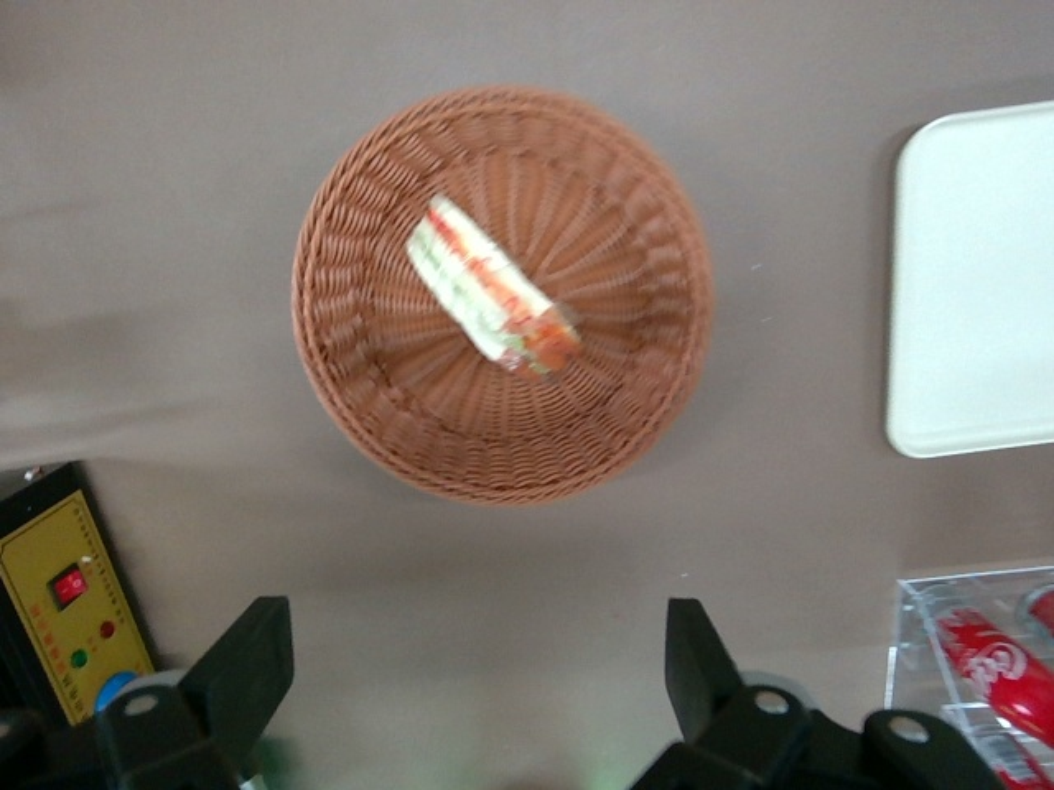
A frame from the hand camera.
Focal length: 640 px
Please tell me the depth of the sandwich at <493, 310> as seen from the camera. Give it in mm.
387 millimeters or so.
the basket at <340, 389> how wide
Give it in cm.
Close to 29.1 centimeters.
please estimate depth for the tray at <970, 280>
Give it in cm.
49.6 centimeters, roughly.
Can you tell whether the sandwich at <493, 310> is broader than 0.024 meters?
Yes
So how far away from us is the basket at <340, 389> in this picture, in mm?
471 millimeters from the camera.
